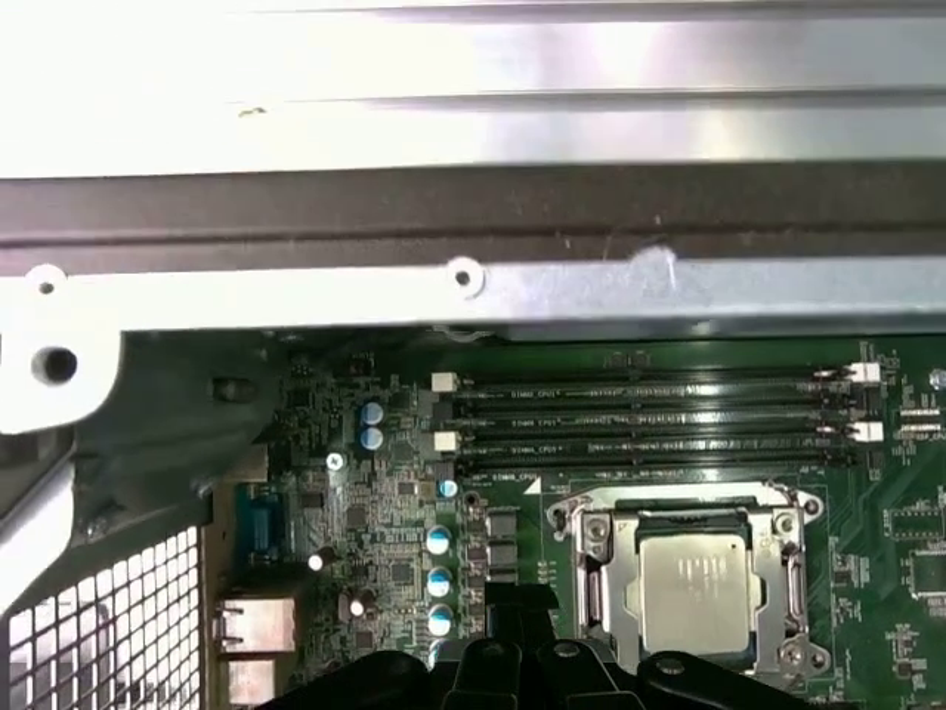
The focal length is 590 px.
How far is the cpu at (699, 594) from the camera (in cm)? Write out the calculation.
Real size ≈ 4.0 cm
Endpoints: (639, 594), (750, 594)
Size in the image = 750 - 639 = 111 px
Distance = focal length · real size / size in the image = 590 · 4.0 / 111 = 21.3 cm
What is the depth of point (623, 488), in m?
0.216
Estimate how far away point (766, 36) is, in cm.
24.9
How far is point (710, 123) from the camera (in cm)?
24.9
